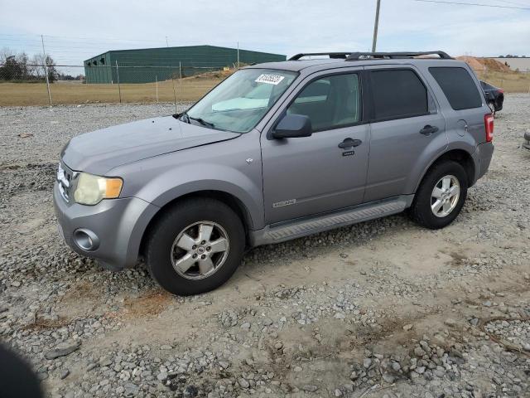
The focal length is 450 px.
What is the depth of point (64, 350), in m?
2.908
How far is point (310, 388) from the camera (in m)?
2.625
